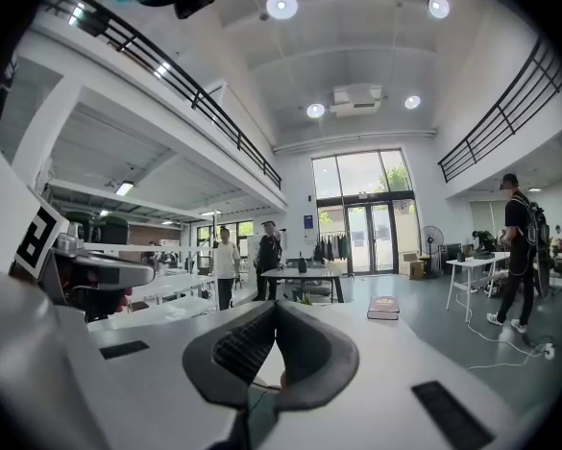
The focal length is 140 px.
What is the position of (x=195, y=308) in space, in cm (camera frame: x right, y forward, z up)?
(-111.6, 156.8, -108.9)

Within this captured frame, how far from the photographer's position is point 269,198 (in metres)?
3.675

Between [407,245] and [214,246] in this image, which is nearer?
[214,246]

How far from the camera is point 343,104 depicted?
11.351 feet

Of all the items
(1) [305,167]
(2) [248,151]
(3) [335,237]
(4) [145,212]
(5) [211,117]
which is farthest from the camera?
(1) [305,167]

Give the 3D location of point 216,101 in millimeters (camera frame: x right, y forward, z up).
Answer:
(-1312, 2312, 2564)

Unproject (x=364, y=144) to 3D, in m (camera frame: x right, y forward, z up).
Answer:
(2.995, 4.416, 2.874)

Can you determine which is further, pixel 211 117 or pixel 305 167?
pixel 305 167

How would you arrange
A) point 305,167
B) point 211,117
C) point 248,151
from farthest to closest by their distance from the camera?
1. point 305,167
2. point 248,151
3. point 211,117

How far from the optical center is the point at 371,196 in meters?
4.425

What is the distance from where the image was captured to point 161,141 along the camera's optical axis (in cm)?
127.4

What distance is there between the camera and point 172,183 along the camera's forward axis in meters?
2.597

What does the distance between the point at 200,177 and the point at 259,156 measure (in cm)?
178.1

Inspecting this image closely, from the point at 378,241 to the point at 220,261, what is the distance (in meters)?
4.674

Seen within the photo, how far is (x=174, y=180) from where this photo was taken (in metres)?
2.513

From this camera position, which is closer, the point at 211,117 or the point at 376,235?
the point at 211,117

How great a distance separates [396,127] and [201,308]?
7.221 m

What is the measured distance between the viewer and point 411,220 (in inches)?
155.06

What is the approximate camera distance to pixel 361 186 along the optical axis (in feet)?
15.062

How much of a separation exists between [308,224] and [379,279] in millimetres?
2799

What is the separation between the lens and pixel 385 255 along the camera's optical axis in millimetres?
4145

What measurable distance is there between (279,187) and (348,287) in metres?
3.891

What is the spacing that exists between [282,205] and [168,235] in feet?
17.864
